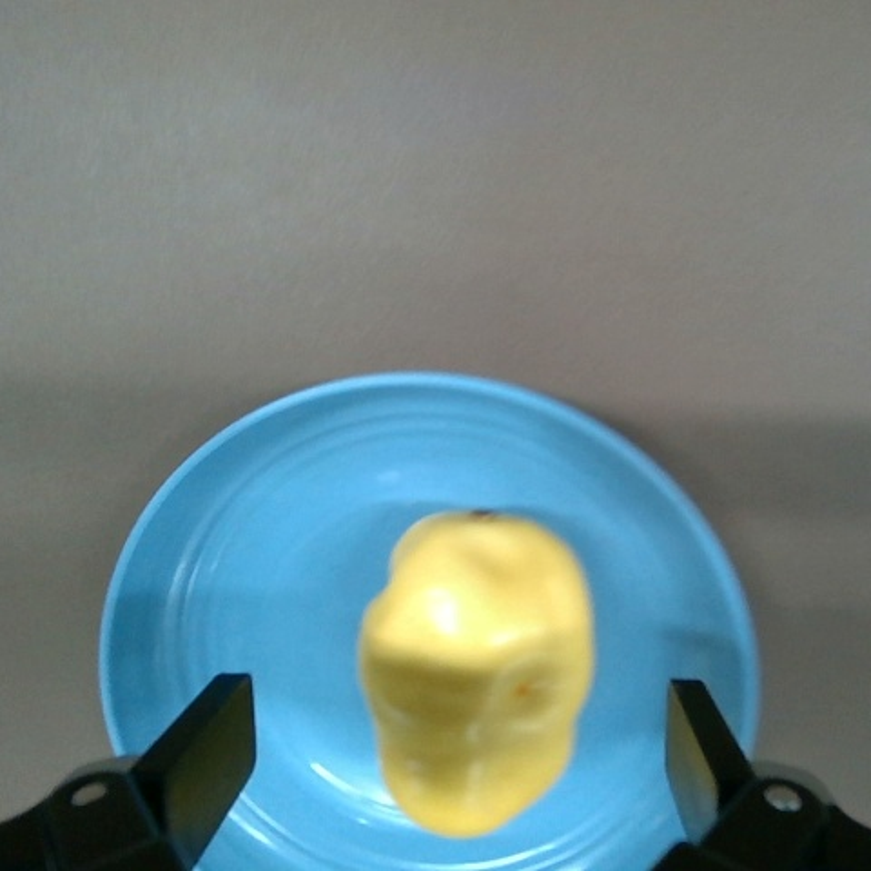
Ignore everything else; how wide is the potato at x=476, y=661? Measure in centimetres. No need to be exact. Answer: Something like 6 cm.
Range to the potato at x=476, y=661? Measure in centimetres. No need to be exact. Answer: Depth: 17 cm.
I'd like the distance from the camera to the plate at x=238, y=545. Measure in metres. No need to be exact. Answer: That's 0.22 m.
